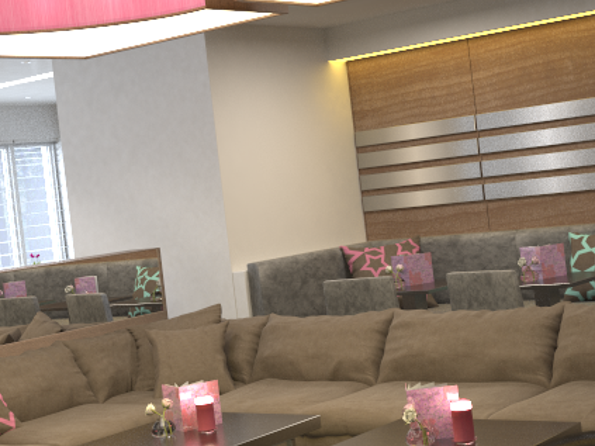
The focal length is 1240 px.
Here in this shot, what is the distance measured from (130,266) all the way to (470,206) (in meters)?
2.18

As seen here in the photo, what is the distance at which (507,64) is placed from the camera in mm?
7057

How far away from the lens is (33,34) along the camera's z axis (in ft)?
15.1

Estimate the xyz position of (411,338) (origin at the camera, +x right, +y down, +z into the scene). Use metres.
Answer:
(0.46, 0.46, 5.04)

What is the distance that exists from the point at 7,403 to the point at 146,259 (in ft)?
4.47

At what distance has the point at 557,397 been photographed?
430 cm

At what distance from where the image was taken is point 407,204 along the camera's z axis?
7.55 metres

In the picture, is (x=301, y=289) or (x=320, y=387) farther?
(x=301, y=289)

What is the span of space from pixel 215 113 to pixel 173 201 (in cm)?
59

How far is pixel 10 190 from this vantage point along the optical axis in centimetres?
1380

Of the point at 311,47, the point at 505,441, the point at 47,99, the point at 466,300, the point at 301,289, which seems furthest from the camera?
the point at 47,99

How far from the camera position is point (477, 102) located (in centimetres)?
720

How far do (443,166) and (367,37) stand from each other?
2.94 ft

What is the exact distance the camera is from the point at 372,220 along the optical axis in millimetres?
7744

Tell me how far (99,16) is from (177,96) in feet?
7.82

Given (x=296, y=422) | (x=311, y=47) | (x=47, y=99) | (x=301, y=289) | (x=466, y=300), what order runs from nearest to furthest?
(x=296, y=422)
(x=466, y=300)
(x=301, y=289)
(x=311, y=47)
(x=47, y=99)

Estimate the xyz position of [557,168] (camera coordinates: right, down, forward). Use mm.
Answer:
(1450, -307, 6905)

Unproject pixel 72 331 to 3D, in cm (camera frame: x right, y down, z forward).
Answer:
(-106, 51, 587)

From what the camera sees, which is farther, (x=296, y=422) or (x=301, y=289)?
(x=301, y=289)

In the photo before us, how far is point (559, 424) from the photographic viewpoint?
12.6ft

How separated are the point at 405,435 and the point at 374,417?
62 cm

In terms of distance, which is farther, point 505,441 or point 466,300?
point 466,300

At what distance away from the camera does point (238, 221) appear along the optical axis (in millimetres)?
6851
